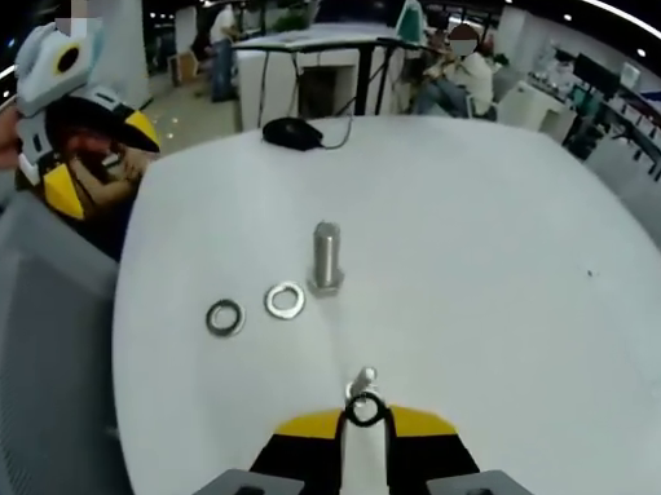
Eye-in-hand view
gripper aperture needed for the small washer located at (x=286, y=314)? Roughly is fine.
3 cm.
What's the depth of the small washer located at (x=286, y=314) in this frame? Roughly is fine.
22 cm.
